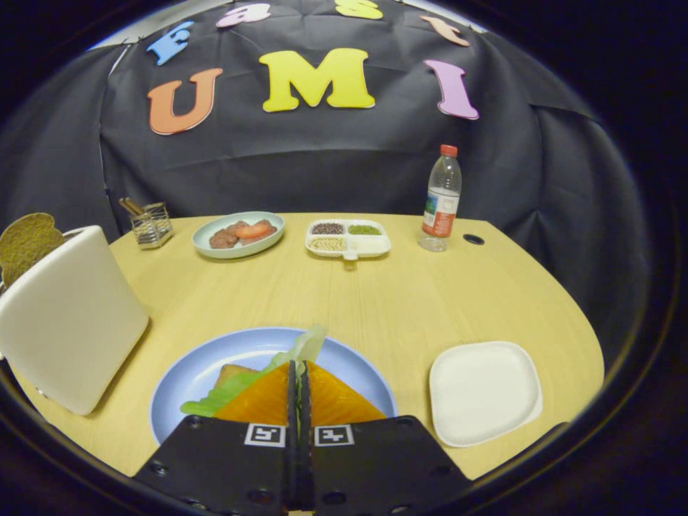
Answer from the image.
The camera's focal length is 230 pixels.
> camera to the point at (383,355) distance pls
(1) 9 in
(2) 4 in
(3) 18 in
1
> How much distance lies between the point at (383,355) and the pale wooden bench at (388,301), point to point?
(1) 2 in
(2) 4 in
2
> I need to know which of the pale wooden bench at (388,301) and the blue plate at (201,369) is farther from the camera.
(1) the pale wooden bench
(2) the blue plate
1
